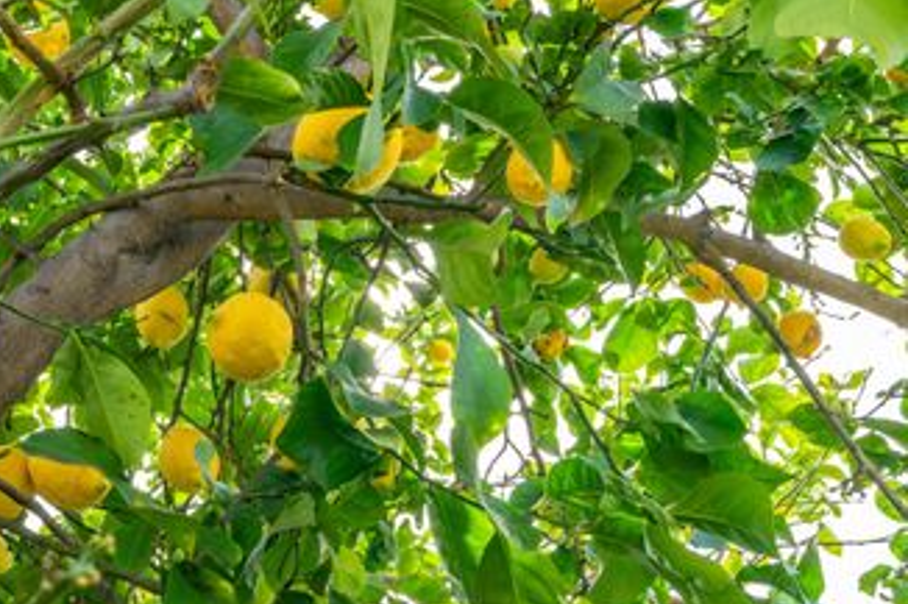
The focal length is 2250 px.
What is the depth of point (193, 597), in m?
1.452
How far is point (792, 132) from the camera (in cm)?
157.8
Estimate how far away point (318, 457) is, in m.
1.343
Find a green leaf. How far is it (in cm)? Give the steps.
Position in the image: (477, 396)
Endpoints: (469, 318), (474, 482)
Span in the image = √((474 − 469)² + (482 − 318)²) = 164 px
True span ≈ 9.2 cm
Depth = focal length × true span ÷ span in the image = 2250 × 9.2 ÷ 164 = 126.2 cm
